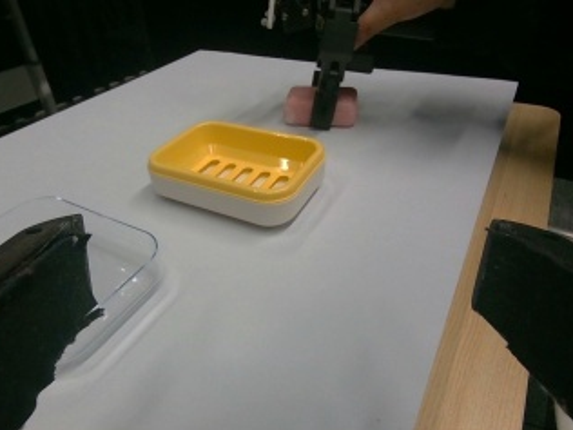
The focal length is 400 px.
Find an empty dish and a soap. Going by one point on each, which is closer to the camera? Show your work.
Empty dish: pixel (238, 167), depth ≈ 35.1 cm
Soap: pixel (347, 104), depth ≈ 41.2 cm
Comparison: 35.1 < 41.2
Closer: empty dish
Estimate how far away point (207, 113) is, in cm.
47.9
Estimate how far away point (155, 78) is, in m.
0.607
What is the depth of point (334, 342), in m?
0.216
